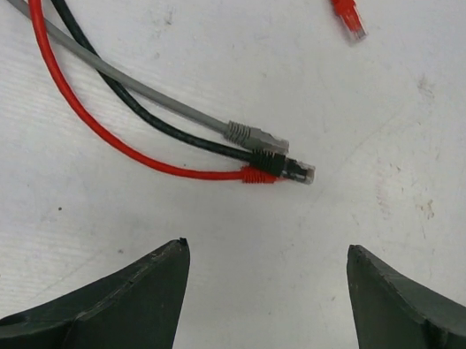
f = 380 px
Input: For someone facing the lens head-on, which arm, right or left, would have to reach across their body to touch the red plug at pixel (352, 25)?
Output: Right.
Input: Where would you grab the red plug, its left or right side, to pull it in toward the middle of the image?
Output: Left.
